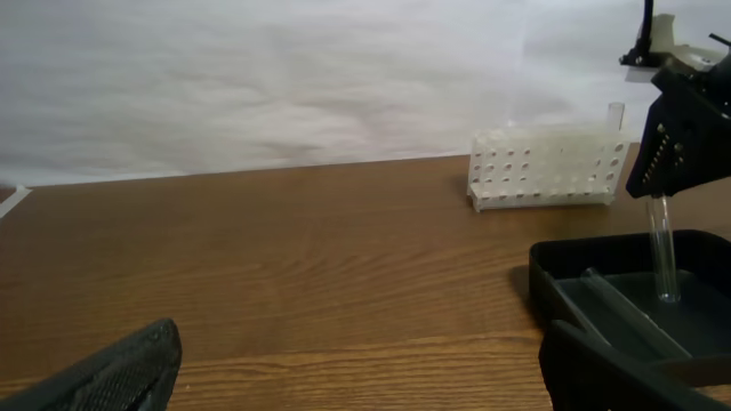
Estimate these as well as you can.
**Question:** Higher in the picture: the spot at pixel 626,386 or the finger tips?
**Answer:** In the picture, the finger tips appear higher than the spot at pixel 626,386.

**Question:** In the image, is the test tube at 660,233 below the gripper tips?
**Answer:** No.

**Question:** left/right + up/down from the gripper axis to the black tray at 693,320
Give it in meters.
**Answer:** It's 0.280 meters right and 0.150 meters down in the gripper's frame.

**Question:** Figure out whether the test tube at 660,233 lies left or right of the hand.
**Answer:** Right!

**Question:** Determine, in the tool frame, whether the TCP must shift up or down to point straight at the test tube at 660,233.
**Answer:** In the gripper frame, the vertical direction toward the test tube at 660,233 is down.

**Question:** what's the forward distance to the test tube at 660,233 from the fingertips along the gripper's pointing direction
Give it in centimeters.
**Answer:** Roughly 22.3 centimeters.

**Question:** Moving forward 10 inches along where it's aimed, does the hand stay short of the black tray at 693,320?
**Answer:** no

